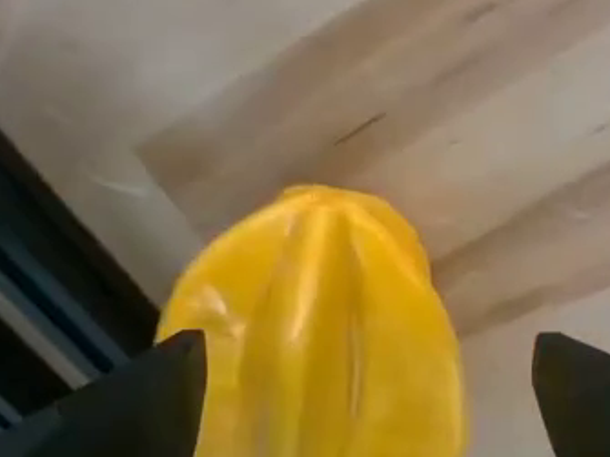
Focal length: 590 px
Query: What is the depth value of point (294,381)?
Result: 0.124 m.
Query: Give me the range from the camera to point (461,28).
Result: 0.137 m.
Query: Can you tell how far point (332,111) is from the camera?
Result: 0.153 m.
